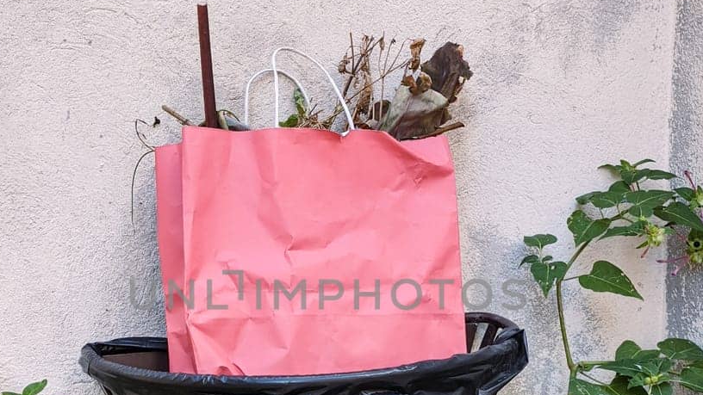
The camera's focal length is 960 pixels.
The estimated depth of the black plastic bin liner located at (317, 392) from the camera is 1.00 meters.
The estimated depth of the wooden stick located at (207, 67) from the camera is 1.23 meters.
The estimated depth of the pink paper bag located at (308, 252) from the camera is 1.13 meters.
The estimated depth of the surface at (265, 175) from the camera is 1.12 meters.
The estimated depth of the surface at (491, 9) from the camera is 1.45 meters.
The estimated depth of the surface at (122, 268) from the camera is 1.34 meters.
